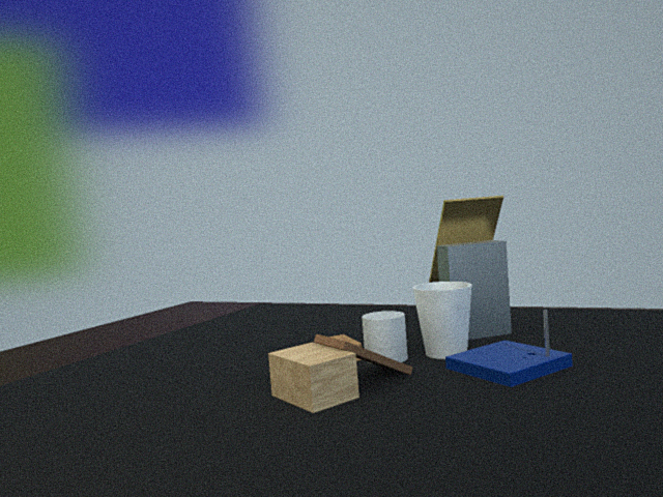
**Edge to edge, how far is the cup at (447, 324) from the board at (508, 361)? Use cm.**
approximately 2.3 centimeters

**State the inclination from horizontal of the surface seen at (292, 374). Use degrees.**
approximately 90°

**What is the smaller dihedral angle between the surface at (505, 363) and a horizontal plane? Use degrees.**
approximately 0°

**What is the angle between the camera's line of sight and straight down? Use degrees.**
approximately 86°

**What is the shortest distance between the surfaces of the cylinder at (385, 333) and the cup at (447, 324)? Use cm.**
approximately 2.0 centimeters

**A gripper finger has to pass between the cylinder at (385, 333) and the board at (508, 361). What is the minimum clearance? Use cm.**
approximately 7.1 centimeters

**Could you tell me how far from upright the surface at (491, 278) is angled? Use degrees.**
approximately 0°

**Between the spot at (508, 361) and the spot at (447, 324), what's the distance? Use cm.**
approximately 10.9 centimeters

